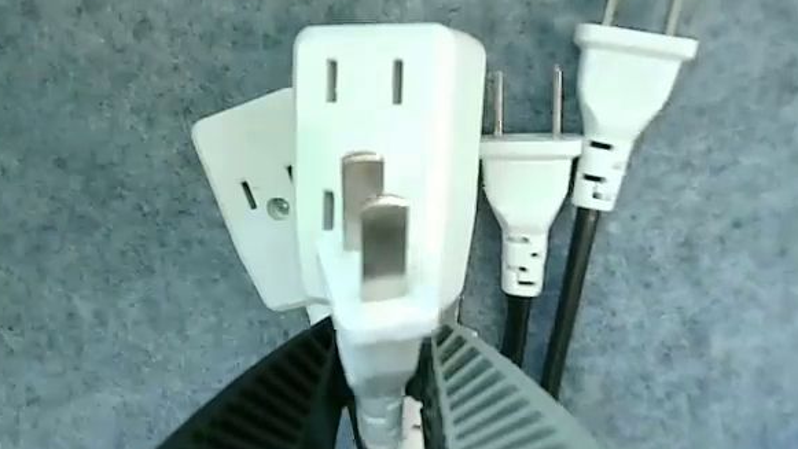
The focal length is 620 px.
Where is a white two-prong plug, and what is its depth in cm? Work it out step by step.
Pixel: (628, 69)
Opposite edges: (581, 56), (665, 101)
Apparent size = √((665 − 581)² + (101 − 56)²) = 95 px
Physical size ≈ 2.0 cm
Depth = focal length × physical size / apparent size = 620 × 2.0 / 95 = 13.1 cm
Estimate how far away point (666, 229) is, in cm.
15.1
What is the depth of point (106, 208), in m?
0.176
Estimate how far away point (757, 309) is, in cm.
14.9
